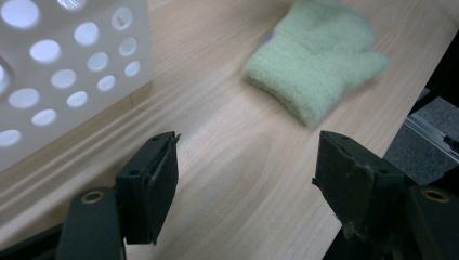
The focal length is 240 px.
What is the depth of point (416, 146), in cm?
103.7
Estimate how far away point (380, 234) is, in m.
0.07
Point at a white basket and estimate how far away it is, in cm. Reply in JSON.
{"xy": [69, 70], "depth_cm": 9.3}
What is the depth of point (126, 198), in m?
0.07
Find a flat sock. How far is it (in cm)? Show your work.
Pixel: (315, 65)
Endpoints: (276, 26), (353, 88)
Size in the image = √((353 - 276)² + (88 - 26)²) = 99 px
Physical size ≈ 6.9 cm
Depth = focal length · physical size / size in the image = 240 · 6.9 / 99 = 16.7 cm
